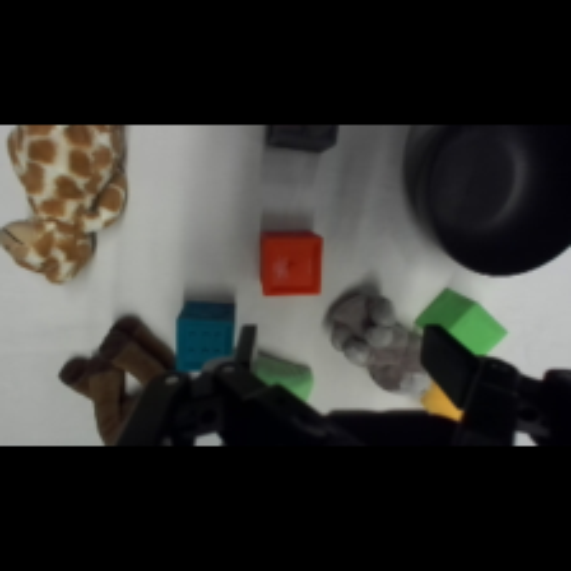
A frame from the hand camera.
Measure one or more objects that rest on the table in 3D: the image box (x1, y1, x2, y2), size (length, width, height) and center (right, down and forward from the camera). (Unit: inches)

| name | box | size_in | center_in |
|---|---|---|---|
| gray plush toy | [329, 293, 431, 398] | [4.8, 2.7, 2.7] | [4.1, 2.5, 13.3] |

